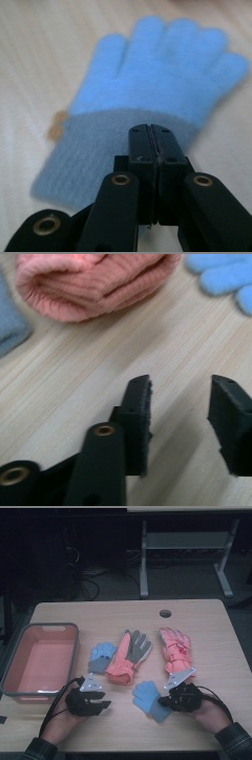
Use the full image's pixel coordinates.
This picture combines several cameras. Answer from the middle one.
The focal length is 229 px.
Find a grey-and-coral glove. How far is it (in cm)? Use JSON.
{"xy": [95, 285], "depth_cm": 10.3}
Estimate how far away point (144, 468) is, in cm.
7.9
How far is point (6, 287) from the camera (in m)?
0.15
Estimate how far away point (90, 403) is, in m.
0.13
